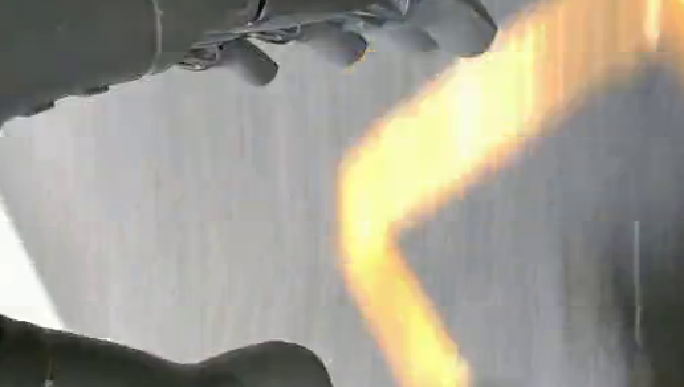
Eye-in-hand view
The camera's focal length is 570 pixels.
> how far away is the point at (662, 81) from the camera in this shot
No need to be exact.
520 mm
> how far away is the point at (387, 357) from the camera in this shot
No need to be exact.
786 mm
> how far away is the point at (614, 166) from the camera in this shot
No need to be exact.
569 mm
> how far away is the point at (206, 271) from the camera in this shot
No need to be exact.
932 mm
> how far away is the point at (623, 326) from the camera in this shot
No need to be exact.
606 mm
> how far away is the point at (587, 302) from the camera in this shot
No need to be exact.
618 mm
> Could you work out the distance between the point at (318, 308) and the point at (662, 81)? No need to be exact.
525 mm
